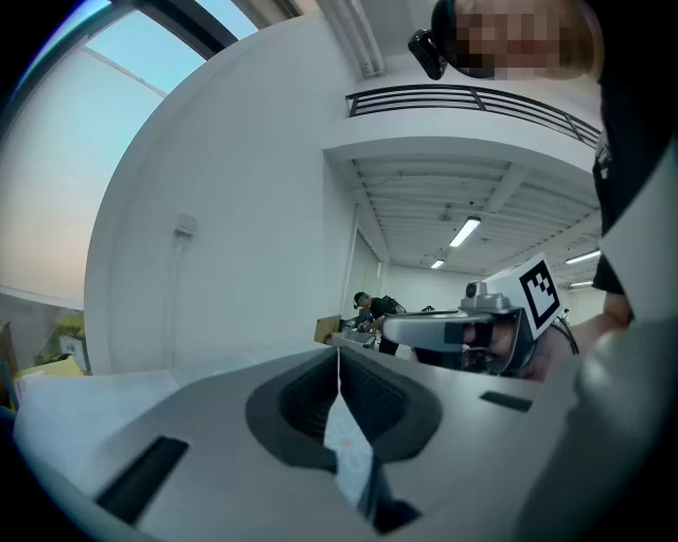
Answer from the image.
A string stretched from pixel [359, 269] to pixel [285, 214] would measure 205.0 centimetres.
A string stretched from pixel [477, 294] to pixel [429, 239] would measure 354.0 centimetres.
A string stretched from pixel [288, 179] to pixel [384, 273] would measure 365.1 centimetres.
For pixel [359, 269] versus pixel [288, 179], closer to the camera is pixel [288, 179].
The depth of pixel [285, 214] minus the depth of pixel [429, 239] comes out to -205.1 centimetres.
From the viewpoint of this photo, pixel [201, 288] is 61.8 centimetres away.
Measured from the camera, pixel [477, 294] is 15.1 centimetres away.
